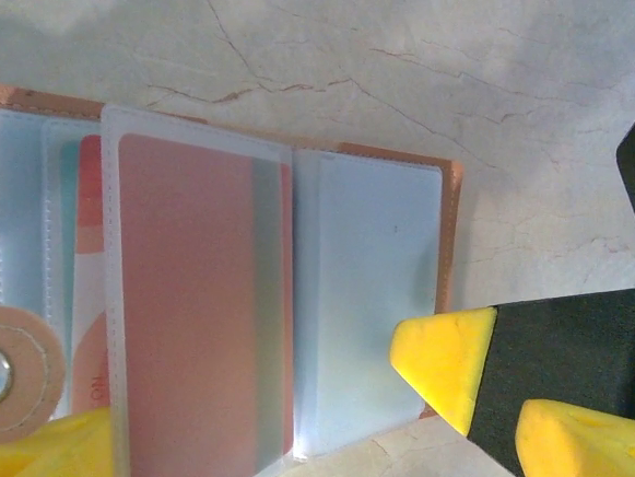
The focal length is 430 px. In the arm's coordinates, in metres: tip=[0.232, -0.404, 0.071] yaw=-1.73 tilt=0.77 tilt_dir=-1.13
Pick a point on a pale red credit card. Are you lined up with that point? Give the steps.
Pale red credit card: pixel (190, 328)
Where the gripper would land, going straight down: (262, 391)
Offset right in the picture ≈ -0.021 m
Offset up in the picture ≈ 0.020 m
Picture right, in the arm's axes = (cos(yaw), sin(yaw)) = (cos(-1.73), sin(-1.73)) = (-0.159, -0.987)
Picture up, in the arm's axes = (-sin(yaw), cos(yaw)) = (0.987, -0.159)
Move = offset right · picture right + offset up · picture up = -0.021 · (-0.159, -0.987) + 0.020 · (0.987, -0.159) = (0.023, 0.018) m
Goal = tip + move = (0.232, -0.404) + (0.023, 0.018) = (0.255, -0.386) m
Distance to move = √(0.023² + 0.018²) = 0.029 m
Lined up (within 0.02 m)? 0.029 ≥ 0.02, so no
